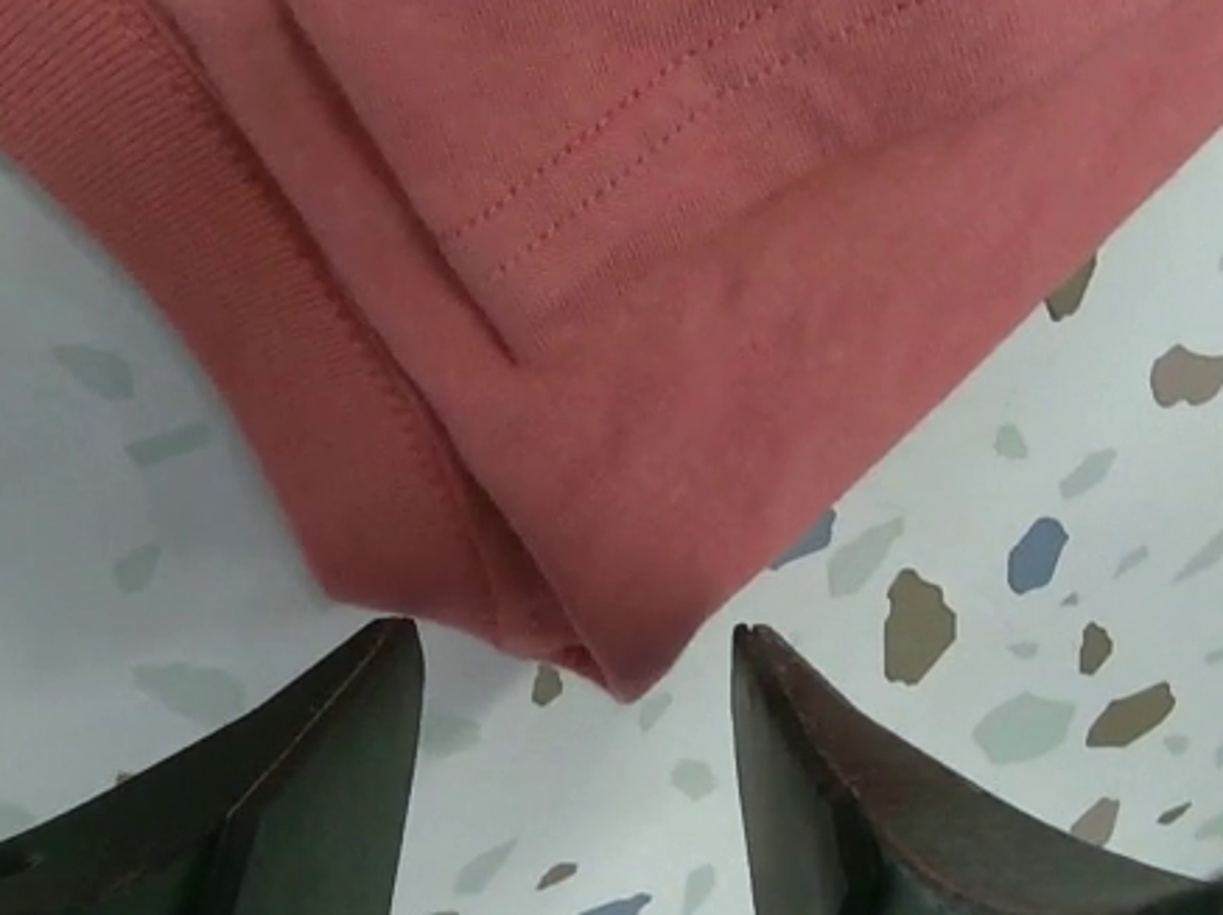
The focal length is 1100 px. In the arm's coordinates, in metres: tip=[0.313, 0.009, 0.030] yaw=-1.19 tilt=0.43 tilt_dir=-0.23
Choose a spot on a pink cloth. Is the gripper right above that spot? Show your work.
Pink cloth: at (580, 155)
Spot straight below the gripper: (572, 642)
Error right in the picture ~ 0.003 m
Error up in the picture ~ 0.064 m
Picture right, in the arm's axes = (cos(yaw), sin(yaw)) = (cos(-1.19), sin(-1.19)) = (0.372, -0.928)
Picture up, in the arm's axes = (-sin(yaw), cos(yaw)) = (0.928, 0.372)
Move = error right * picture right + error up * picture up = 0.003 * (0.372, -0.928) + 0.064 * (0.928, 0.372) = (0.061, 0.021) m
Goal = tip + move = (0.313, 0.009) + (0.061, 0.021) = (0.374, 0.030) m
Length of the move = sqrt(0.061**2 + 0.021**2) = 0.065 m
Lined up (within 0.02 m)? 0.065 >= 0.02, so no
